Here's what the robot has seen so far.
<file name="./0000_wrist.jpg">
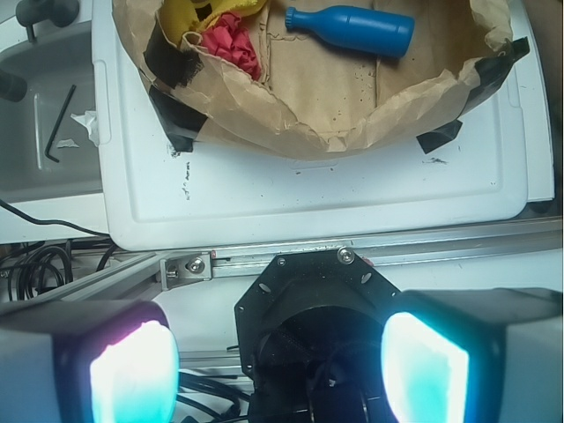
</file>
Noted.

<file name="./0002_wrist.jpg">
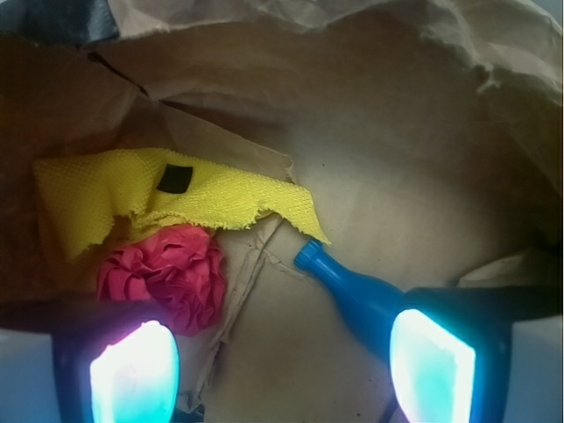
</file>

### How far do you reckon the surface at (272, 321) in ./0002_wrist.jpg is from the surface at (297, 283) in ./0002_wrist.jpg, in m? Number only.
0.023

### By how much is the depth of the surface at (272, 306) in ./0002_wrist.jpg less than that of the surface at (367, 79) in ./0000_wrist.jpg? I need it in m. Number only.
0.116

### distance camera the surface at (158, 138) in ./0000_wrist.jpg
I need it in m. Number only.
0.287

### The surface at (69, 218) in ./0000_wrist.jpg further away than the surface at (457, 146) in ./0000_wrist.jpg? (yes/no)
yes

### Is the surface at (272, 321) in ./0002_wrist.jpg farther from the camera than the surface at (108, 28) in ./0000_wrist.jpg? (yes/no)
no

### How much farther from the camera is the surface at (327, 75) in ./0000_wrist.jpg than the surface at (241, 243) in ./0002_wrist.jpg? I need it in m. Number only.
0.117

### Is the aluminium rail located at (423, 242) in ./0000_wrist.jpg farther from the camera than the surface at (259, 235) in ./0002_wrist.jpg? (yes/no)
yes

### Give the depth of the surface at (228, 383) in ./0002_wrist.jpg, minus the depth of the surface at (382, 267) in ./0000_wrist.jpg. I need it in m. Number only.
-0.131

